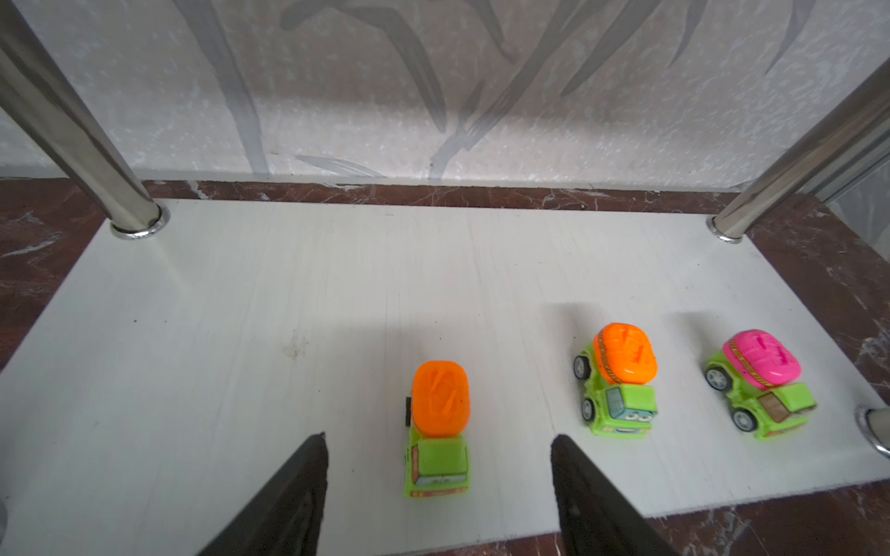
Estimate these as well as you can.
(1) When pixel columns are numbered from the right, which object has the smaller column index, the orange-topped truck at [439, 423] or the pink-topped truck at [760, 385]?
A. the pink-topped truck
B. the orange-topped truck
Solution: A
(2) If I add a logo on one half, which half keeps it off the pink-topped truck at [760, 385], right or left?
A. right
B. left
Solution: B
